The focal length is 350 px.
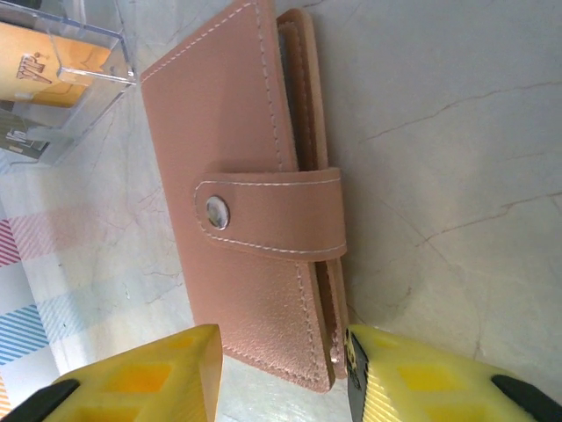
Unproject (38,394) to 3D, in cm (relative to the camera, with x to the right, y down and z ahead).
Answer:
(-4.2, 3.2, 6.1)

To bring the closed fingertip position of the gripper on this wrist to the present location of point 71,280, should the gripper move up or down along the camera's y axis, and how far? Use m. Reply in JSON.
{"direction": "down", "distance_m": 0.037}

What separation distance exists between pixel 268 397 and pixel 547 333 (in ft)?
0.369

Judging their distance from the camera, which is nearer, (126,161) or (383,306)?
(383,306)

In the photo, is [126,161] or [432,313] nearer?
[432,313]

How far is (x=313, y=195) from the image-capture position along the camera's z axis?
0.258 feet

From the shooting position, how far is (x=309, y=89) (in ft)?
0.281

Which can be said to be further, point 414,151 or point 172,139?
point 172,139

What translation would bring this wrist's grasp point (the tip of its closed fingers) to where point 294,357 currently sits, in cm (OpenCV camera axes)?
(0.4, 0.7, 0.6)

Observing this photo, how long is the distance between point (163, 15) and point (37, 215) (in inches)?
15.11

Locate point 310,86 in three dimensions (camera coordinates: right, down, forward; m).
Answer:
(0.008, -0.031, 0.085)

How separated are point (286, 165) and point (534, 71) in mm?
51

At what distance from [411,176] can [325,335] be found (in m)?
0.046

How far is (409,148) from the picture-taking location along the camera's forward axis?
80mm

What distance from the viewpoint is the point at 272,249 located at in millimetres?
89

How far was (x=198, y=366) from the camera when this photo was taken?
2.79 inches

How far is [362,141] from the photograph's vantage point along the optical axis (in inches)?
3.47

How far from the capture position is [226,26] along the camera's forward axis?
0.284 ft

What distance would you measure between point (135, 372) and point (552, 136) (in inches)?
3.65

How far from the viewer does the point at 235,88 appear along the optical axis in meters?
0.089

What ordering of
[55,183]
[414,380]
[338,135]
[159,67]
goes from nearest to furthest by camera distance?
[414,380] → [338,135] → [159,67] → [55,183]

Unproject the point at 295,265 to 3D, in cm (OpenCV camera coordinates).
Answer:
(0.5, 1.4, 8.9)

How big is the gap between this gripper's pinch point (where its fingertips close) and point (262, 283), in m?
0.017

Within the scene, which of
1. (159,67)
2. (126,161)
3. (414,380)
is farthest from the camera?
(126,161)

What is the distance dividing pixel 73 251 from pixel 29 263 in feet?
1.036

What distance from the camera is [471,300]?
78 mm

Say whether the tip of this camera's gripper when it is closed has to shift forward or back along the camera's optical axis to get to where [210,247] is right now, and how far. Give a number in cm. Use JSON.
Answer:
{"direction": "forward", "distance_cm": 2.3}
